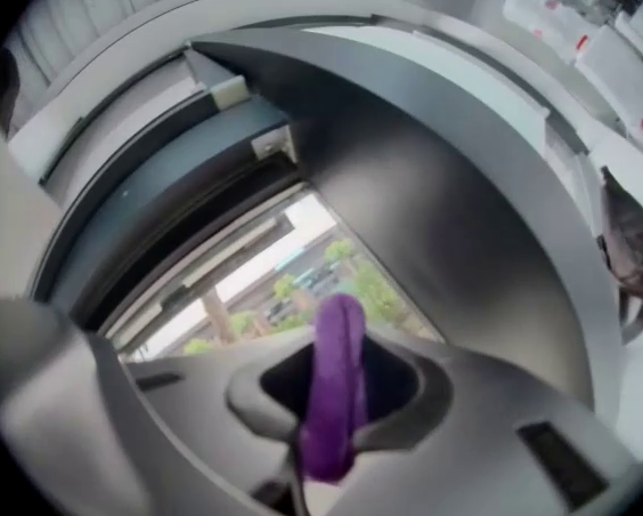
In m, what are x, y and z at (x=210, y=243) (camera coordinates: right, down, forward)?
(-0.103, -0.012, 0.147)

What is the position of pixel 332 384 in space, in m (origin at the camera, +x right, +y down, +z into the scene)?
(0.004, 0.065, 0.078)

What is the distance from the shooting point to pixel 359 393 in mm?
80

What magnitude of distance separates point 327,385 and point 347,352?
2.0 centimetres

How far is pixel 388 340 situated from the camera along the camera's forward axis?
0.079m

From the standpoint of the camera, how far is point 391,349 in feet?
0.231

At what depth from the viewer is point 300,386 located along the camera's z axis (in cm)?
8.1

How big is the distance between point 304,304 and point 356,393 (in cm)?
9.8

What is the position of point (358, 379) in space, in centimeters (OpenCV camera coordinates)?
(1.9, 6.7, 8.3)

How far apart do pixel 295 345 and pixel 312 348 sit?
1.2cm

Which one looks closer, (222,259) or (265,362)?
(265,362)

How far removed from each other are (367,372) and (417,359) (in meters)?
0.036

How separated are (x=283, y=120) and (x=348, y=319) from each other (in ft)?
0.501

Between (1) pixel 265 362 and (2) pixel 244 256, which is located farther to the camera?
(2) pixel 244 256

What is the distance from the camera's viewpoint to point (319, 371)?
0.273ft

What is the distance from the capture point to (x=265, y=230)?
0.170 meters

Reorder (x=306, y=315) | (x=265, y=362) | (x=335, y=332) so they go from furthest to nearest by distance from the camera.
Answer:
(x=306, y=315), (x=335, y=332), (x=265, y=362)

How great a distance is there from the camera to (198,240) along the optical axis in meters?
0.140

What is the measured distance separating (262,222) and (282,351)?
12.6 cm

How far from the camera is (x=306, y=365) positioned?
0.086 metres

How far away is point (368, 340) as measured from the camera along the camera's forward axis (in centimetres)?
8.6

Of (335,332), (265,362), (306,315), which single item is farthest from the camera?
(306,315)
